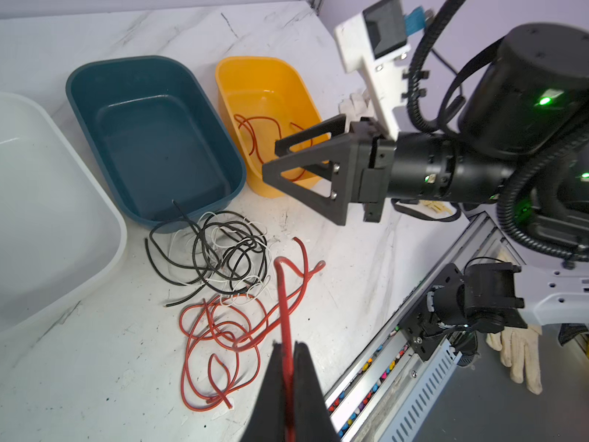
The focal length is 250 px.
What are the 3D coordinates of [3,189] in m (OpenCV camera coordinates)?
(-0.356, -0.036, 0.299)

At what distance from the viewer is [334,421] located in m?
0.35

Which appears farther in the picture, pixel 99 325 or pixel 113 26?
pixel 113 26

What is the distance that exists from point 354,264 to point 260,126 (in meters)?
0.30

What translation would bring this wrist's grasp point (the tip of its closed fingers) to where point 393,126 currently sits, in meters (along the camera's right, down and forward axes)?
(0.080, -0.120, 0.101)

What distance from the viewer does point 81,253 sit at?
30.6cm

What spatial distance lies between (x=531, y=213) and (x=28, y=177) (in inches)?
21.22

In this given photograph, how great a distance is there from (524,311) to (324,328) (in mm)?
266

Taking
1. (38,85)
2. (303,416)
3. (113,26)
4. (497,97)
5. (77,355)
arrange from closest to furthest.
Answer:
(303,416), (497,97), (77,355), (38,85), (113,26)

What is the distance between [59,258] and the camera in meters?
0.30

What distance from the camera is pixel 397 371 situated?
16.16 inches

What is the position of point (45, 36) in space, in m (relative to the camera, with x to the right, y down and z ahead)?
(-0.396, -0.274, 0.385)

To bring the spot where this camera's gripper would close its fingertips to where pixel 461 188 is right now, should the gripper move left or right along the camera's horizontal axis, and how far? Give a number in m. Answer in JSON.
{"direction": "right", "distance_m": 0.141}

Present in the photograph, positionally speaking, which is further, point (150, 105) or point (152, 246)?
point (150, 105)

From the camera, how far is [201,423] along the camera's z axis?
0.972 ft

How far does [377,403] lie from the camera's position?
380 millimetres

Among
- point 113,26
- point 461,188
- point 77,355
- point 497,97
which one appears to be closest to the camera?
point 497,97

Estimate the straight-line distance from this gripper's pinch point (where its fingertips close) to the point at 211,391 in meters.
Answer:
0.28

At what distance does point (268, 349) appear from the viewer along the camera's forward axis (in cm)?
34.9

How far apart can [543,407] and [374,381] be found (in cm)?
37.6

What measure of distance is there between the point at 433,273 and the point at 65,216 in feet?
2.02

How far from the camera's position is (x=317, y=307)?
0.40m

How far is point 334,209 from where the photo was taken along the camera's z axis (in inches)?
8.13

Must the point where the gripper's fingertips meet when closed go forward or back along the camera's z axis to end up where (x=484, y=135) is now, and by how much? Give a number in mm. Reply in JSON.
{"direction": "forward", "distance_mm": 86}

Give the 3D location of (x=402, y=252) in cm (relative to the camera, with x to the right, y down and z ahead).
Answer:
(21.3, 5.7, 49.7)

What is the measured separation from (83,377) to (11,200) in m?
0.22

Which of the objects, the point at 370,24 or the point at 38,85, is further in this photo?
the point at 38,85
